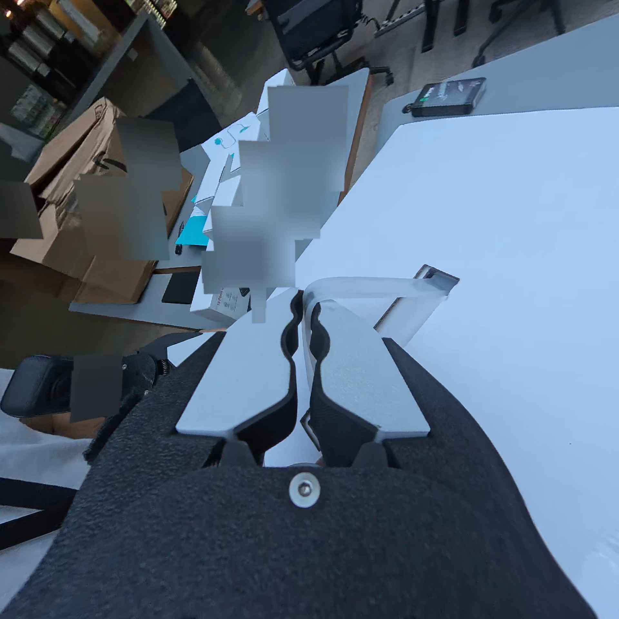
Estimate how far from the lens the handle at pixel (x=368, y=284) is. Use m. 0.13 metres
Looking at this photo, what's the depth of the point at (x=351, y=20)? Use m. 1.60 metres
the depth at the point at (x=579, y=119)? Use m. 0.18 metres
